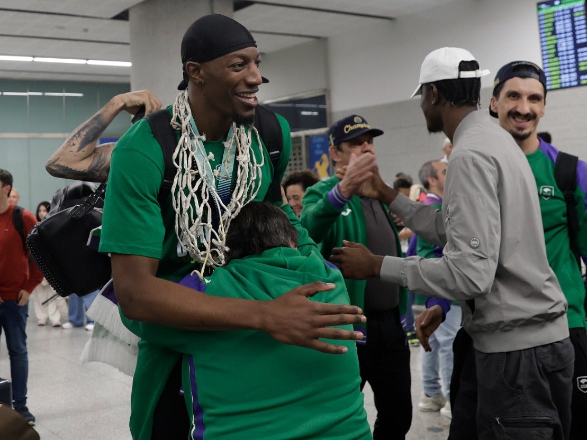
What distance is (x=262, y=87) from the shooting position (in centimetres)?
1565

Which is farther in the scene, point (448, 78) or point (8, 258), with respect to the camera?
point (8, 258)

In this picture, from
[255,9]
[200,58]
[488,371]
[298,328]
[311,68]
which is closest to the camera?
[298,328]

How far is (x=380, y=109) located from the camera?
12.7m

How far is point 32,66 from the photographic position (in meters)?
15.1

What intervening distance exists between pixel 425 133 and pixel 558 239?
953cm

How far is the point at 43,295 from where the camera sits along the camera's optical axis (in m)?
10.5

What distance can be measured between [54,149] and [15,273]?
1217 centimetres

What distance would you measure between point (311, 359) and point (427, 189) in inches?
212

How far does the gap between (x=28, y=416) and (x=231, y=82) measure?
443cm

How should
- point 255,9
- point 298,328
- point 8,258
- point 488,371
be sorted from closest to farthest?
1. point 298,328
2. point 488,371
3. point 8,258
4. point 255,9

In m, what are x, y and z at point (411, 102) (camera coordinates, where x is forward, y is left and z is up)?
(12.14, -2.00, 2.01)

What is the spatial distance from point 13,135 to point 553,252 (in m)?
15.9

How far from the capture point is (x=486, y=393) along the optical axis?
227 cm

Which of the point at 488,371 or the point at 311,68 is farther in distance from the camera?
the point at 311,68

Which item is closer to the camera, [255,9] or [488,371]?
[488,371]

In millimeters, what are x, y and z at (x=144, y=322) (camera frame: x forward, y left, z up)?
(1535, 325, -223)

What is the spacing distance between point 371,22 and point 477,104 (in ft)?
34.7

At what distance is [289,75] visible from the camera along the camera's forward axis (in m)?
14.5

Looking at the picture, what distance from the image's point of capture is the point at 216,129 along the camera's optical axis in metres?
1.72

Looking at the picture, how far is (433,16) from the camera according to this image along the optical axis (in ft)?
38.8

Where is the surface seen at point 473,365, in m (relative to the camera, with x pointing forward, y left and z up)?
(2.52, -0.63, -0.51)

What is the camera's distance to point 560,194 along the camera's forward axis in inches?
108
